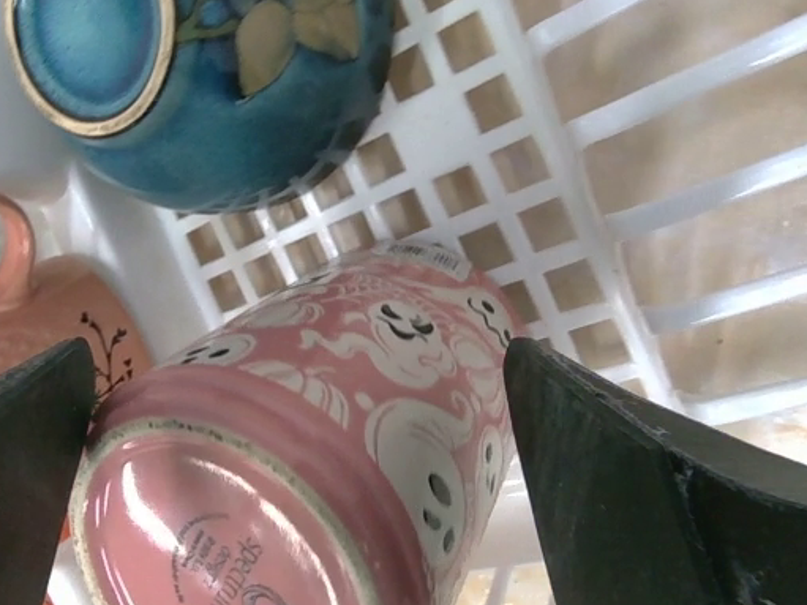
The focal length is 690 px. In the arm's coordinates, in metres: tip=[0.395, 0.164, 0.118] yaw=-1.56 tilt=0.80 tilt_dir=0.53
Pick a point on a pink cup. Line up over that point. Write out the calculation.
Pink cup: pixel (291, 474)
Going straight down, the gripper lands at: (299, 351)
Gap right in the image ≈ 0.013 m
Gap up in the image ≈ -0.012 m
Image right, in the arm's axes = (cos(yaw), sin(yaw)) = (cos(-1.56), sin(-1.56)) = (0.011, -1.000)
Image up, in the arm's axes = (-sin(yaw), cos(yaw)) = (1.000, 0.011)
Move = gap right · image right + gap up · image up = 0.013 · (0.011, -1.000) + (-0.012) · (1.000, 0.011) = (-0.012, -0.013) m
Target = tip + move = (0.395, 0.164) + (-0.012, -0.013) = (0.383, 0.151) m
Length of the move = √((-0.012)² + (-0.013)²) = 0.018 m
Lined up before the move (within 0.02 m)? 0.018 < 0.02, so yes
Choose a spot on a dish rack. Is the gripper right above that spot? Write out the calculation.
Dish rack: pixel (678, 130)
Going straight down, the gripper lands at: (299, 351)
Gap right in the image ≈ 0.071 m
Gap up in the image ≈ 0.047 m
Image right, in the arm's axes = (cos(yaw), sin(yaw)) = (cos(-1.56), sin(-1.56)) = (0.011, -1.000)
Image up, in the arm's axes = (-sin(yaw), cos(yaw)) = (1.000, 0.011)
Move = gap right · image right + gap up · image up = 0.071 · (0.011, -1.000) + 0.047 · (1.000, 0.011) = (0.048, -0.070) m
Target = tip + move = (0.395, 0.164) + (0.048, -0.070) = (0.443, 0.094) m
Length of the move = √(0.048² + (-0.070)²) = 0.085 m
Lined up (within 0.02 m)? 0.085 ≥ 0.02, so no
